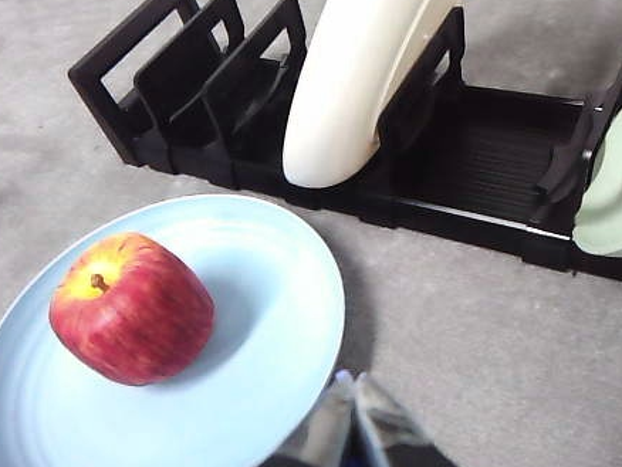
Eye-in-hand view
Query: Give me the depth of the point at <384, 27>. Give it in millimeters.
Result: 257 mm
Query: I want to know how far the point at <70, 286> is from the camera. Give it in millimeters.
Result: 314 mm
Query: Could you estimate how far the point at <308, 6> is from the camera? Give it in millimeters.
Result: 563 mm
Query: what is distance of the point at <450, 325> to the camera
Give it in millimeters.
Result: 320 mm
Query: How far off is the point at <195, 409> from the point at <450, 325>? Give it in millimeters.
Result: 136 mm
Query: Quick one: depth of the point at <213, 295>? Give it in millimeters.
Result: 368 mm
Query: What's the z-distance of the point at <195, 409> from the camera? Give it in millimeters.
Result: 321 mm
